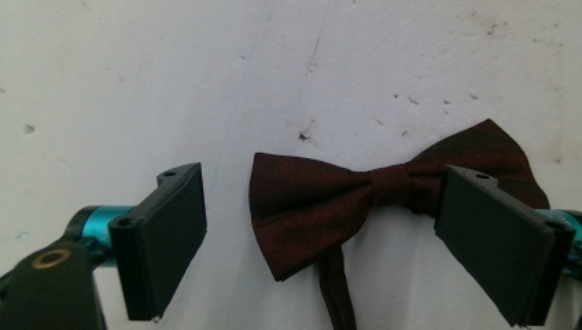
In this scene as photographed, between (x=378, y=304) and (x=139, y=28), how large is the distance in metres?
0.203

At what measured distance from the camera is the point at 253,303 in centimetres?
13.9

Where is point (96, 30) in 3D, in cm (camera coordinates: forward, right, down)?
(18.3, -12.1, -8.3)

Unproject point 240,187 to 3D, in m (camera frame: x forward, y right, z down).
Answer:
(0.152, -0.026, 0.012)

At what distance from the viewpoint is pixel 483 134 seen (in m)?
0.133

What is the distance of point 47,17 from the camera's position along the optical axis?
0.620ft

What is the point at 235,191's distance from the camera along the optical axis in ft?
0.499

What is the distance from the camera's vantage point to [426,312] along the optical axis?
0.132 metres

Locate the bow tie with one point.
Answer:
[323, 206]

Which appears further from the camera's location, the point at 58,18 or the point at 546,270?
the point at 58,18

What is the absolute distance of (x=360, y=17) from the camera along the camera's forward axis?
0.169m

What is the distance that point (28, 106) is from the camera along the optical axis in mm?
175

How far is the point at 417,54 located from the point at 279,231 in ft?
0.391

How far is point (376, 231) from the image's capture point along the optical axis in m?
0.142

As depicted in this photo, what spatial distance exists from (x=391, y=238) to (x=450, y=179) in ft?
0.192

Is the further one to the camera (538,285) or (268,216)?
(268,216)

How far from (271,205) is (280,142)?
37 millimetres

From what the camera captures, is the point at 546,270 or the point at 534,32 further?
the point at 534,32
